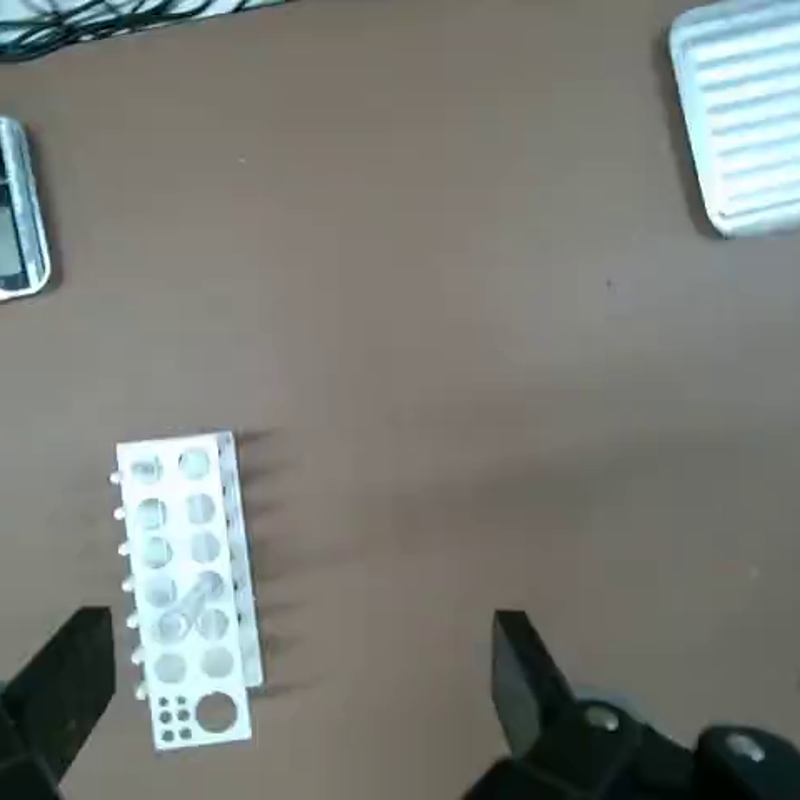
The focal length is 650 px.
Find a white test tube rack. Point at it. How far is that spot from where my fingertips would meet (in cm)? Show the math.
Where the fingertips would meet: at (307, 618), depth ≈ 15.6 cm
White test tube rack: at (185, 584), depth ≈ 46.5 cm
Forward = object depth - fingertip depth = 46.5 - 15.6 = 30.9 cm
Right of the fingertips ≈ -10.4 cm
Down from the fingertips ≈ 7.5 cm
Distance = √(forward² + right² + down²) = √(30.9² + (-10.4)² + 7.5²) = 33.5 cm
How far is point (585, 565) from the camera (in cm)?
57.0
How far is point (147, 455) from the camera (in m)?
0.476
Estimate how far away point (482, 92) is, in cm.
56.2
